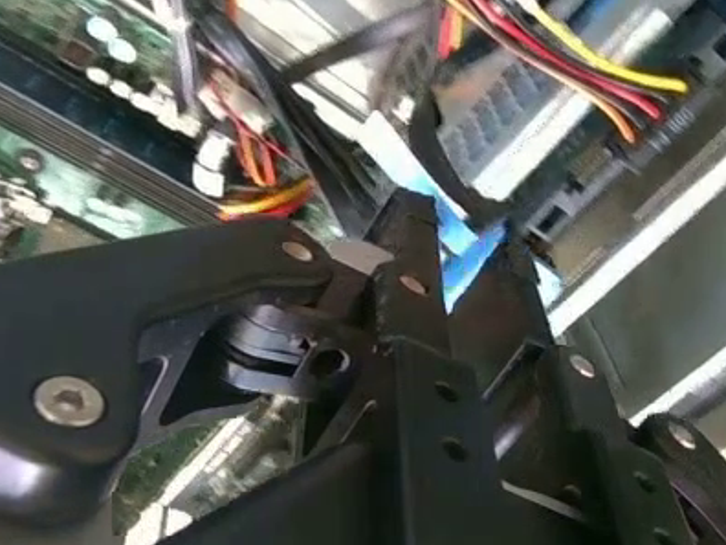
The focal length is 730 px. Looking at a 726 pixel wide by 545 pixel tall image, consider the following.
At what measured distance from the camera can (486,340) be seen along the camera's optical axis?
13.2cm

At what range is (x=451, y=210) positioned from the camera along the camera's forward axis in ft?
0.510

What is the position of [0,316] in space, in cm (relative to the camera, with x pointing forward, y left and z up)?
(7.5, 3.7, -0.5)

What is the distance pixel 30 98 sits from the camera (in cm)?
26.4

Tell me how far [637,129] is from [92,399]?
0.436 ft

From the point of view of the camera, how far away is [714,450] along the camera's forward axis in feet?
0.379

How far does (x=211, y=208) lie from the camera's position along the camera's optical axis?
31.7cm

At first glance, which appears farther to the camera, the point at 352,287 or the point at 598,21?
the point at 598,21

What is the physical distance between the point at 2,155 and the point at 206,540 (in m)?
0.288

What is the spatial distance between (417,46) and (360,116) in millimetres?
68

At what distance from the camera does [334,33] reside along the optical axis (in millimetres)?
306

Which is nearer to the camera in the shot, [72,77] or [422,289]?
[422,289]

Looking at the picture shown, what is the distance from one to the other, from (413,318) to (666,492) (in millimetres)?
42

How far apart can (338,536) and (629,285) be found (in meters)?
0.225

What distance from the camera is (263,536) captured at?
0.068 m

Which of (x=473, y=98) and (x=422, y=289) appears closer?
(x=422, y=289)

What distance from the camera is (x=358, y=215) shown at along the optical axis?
25.2 centimetres

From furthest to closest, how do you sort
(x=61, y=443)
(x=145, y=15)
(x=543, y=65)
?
(x=145, y=15), (x=543, y=65), (x=61, y=443)

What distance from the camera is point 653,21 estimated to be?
0.158 m

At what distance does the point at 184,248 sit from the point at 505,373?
58 mm

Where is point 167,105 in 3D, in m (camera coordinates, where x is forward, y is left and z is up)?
(0.280, 0.073, 0.063)

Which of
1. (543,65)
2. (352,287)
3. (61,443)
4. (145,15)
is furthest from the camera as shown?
(145,15)

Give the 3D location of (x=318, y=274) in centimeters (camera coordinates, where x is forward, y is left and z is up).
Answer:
(10.9, 0.7, 0.0)
